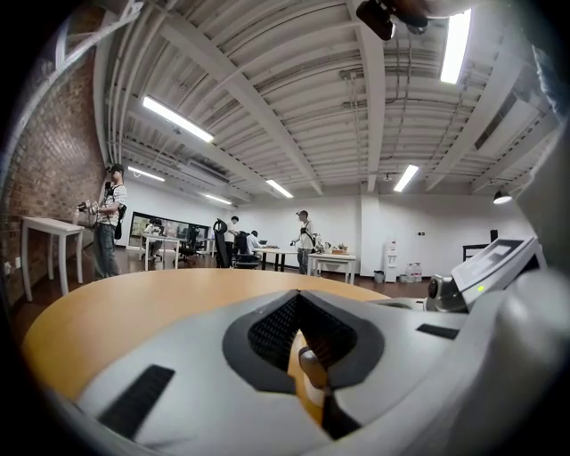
A string stretched from the spot at (x=294, y=220) to the spot at (x=387, y=212) would measure 308cm.
The scene depth at the spot at (x=387, y=212) is 355cm.
Of the spot at (x=294, y=220) and the spot at (x=257, y=195), the one in front from the camera's view is the spot at (x=294, y=220).
